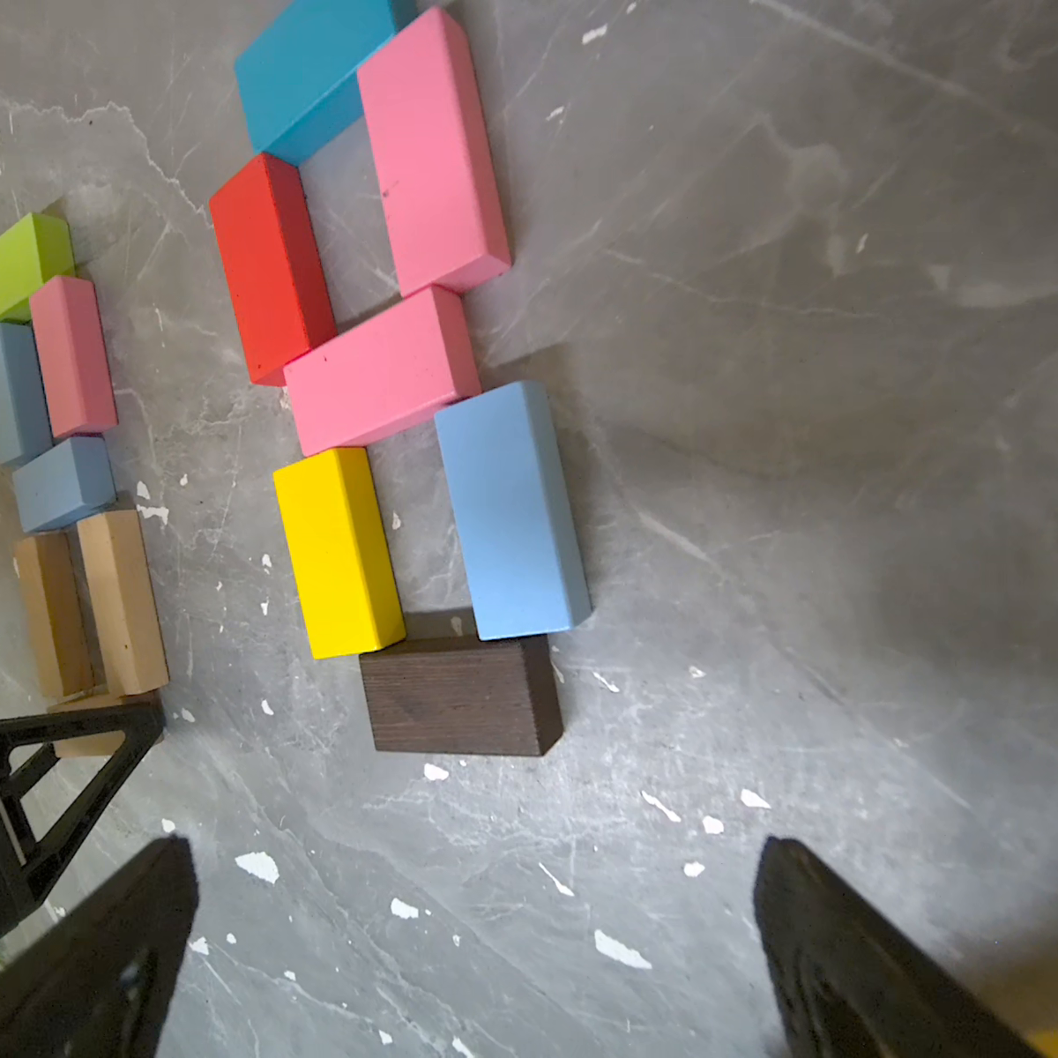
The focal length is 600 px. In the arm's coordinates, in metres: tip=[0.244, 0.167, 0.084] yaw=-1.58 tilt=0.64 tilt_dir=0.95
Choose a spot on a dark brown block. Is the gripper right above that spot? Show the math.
Dark brown block: pixel (458, 696)
Going straight down, the gripper lands at: (616, 706)
Error right in the picture ~ -0.041 m
Error up in the picture ~ -0.001 m
Picture right, in the arm's axes = (cos(yaw), sin(yaw)) = (cos(-1.58), sin(-1.58)) = (-0.009, -1.000)
Picture up, in the arm's axes = (-sin(yaw), cos(yaw)) = (1.000, -0.009)
Move = error right * picture right + error up * picture up = -0.041 * (-0.009, -1.000) + (-0.001) * (1.000, -0.009) = (-0.001, 0.041) m
New position = tip + move = (0.244, 0.167) + (-0.001, 0.041) = (0.243, 0.208) m
Length of the move = sqrt((-0.001)**2 + 0.041**2) = 0.041 m
Lined up (within 0.02 m)? 0.041 >= 0.02, so no
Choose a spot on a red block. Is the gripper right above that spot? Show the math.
Red block: pixel (270, 255)
Going straight down, the gripper lands at: (616, 706)
Error right in the picture ~ -0.108 m
Error up in the picture ~ 0.120 m
Picture right, in the arm's axes = (cos(yaw), sin(yaw)) = (cos(-1.58), sin(-1.58)) = (-0.009, -1.000)
Picture up, in the arm's axes = (-sin(yaw), cos(yaw)) = (1.000, -0.009)
Move = error right * picture right + error up * picture up = -0.108 * (-0.009, -1.000) + 0.120 * (1.000, -0.009) = (0.121, 0.107) m
New position = tip + move = (0.244, 0.167) + (0.121, 0.107) = (0.365, 0.274) m
Length of the move = sqrt(0.121**2 + 0.107**2) = 0.162 m
Lined up (within 0.02 m)? 0.162 >= 0.02, so no
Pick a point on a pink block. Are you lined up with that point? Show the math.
Pink block: pixel (422, 108)
Going straight down, the gripper lands at: (616, 706)
Error right in the picture ~ -0.049 m
Error up in the picture ~ 0.146 m
Picture right, in the arm's axes = (cos(yaw), sin(yaw)) = (cos(-1.58), sin(-1.58)) = (-0.009, -1.000)
Picture up, in the arm's axes = (-sin(yaw), cos(yaw)) = (1.000, -0.009)
Move = error right * picture right + error up * picture up = -0.049 * (-0.009, -1.000) + 0.146 * (1.000, -0.009) = (0.146, 0.048) m
New position = tip + move = (0.244, 0.167) + (0.146, 0.048) = (0.390, 0.215) m
Length of the move = sqrt(0.146**2 + 0.048**2) = 0.154 m
Lined up (within 0.02 m)? 0.154 >= 0.02, so no
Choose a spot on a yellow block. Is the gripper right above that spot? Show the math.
Yellow block: pixel (329, 504)
Going straight down, the gripper lands at: (616, 706)
Error right in the picture ~ -0.086 m
Error up in the picture ~ 0.048 m
Picture right, in the arm's axes = (cos(yaw), sin(yaw)) = (cos(-1.58), sin(-1.58)) = (-0.009, -1.000)
Picture up, in the arm's axes = (-sin(yaw), cos(yaw)) = (1.000, -0.009)
Move = error right * picture right + error up * picture up = -0.086 * (-0.009, -1.000) + 0.048 * (1.000, -0.009) = (0.049, 0.086) m
New position = tip + move = (0.244, 0.167) + (0.049, 0.086) = (0.293, 0.253) m
Length of the move = sqrt(0.049**2 + 0.086**2) = 0.099 m
Lined up (within 0.02 m)? 0.099 >= 0.02, so no
